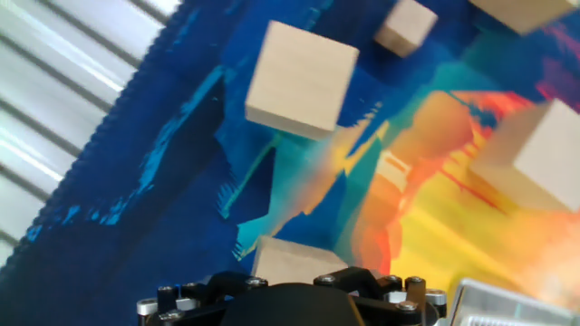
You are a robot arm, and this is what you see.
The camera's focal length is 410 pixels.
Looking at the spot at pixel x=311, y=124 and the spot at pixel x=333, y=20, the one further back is the spot at pixel x=333, y=20.
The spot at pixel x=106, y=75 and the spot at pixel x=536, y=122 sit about 0.32m from each other.
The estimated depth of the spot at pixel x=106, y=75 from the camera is 0.32m.
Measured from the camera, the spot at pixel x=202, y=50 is 0.32m away.
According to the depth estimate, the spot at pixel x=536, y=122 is 0.29m from the camera.
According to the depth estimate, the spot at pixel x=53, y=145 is 0.31m from the camera.
